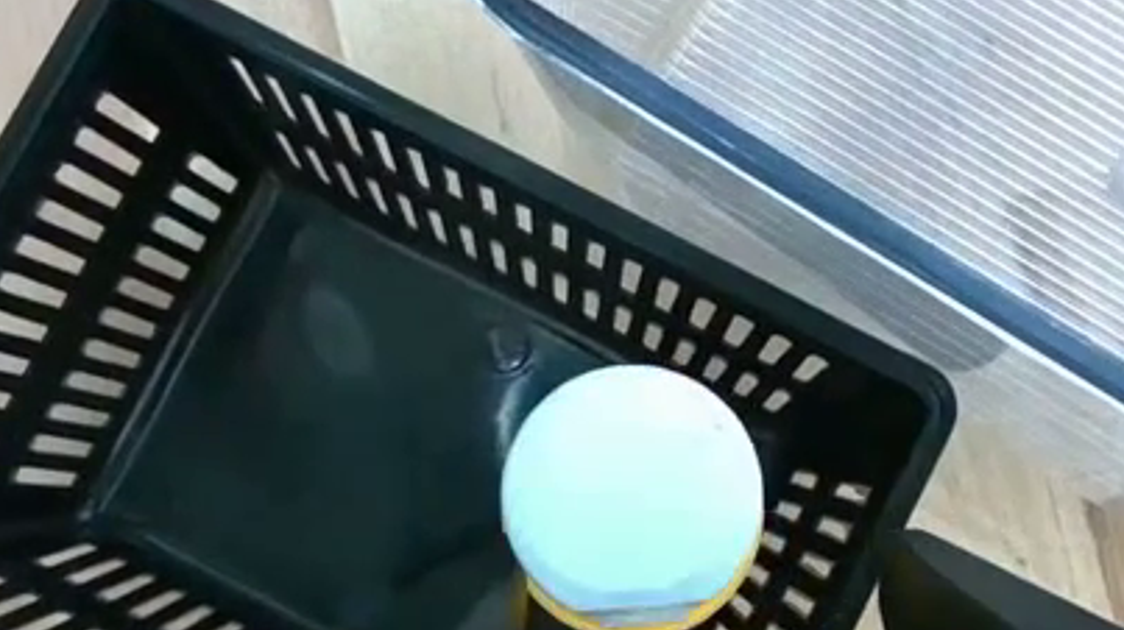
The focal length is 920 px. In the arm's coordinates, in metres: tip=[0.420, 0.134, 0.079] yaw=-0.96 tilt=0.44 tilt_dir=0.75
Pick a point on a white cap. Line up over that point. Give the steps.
White cap: at (631, 489)
Going straight down, the gripper lands at: (731, 582)
Gap right in the picture ≈ -0.011 m
Gap up in the picture ≈ 0.011 m
Picture right, in the arm's axes = (cos(yaw), sin(yaw)) = (cos(-0.96), sin(-0.96)) = (0.574, -0.819)
Picture up, in the arm's axes = (-sin(yaw), cos(yaw)) = (0.819, 0.574)
Move = gap right × picture right + gap up × picture up = -0.011 × (0.574, -0.819) + 0.011 × (0.819, 0.574) = (0.003, 0.015) m
Goal = tip + move = (0.420, 0.134) + (0.003, 0.015) = (0.423, 0.149) m
Length of the move = √(0.003² + 0.015²) = 0.015 m
Already lined up (within 0.02 m)? 0.015 < 0.02, so yes
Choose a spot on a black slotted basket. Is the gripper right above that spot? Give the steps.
Black slotted basket: at (171, 461)
Going straight down, the gripper lands at: (731, 582)
Gap right in the picture ≈ -0.116 m
Gap up in the picture ≈ 0.018 m
Picture right, in the arm's axes = (cos(yaw), sin(yaw)) = (cos(-0.96), sin(-0.96)) = (0.574, -0.819)
Picture up, in the arm's axes = (-sin(yaw), cos(yaw)) = (0.819, 0.574)
Move = gap right × picture right + gap up × picture up = -0.116 × (0.574, -0.819) + 0.018 × (0.819, 0.574) = (-0.052, 0.105) m
Goal = tip + move = (0.420, 0.134) + (-0.052, 0.105) = (0.368, 0.239) m
Length of the move = √((-0.052)² + 0.105²) = 0.117 m
Lined up (within 0.02 m)? 0.117 ≥ 0.02, so no
